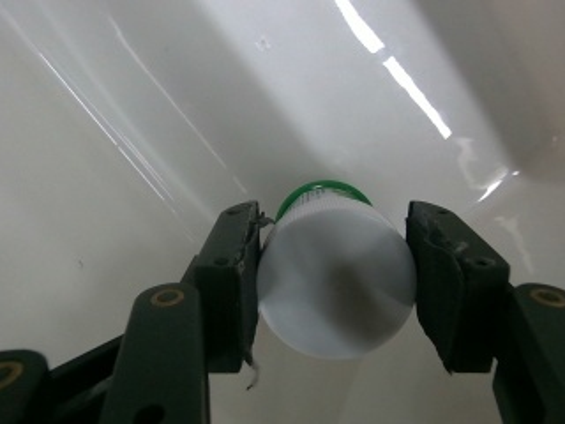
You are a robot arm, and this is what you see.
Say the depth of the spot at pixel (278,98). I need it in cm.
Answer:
I'd estimate 15.6 cm.
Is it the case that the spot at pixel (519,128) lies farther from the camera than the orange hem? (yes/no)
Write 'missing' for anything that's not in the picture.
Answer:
missing
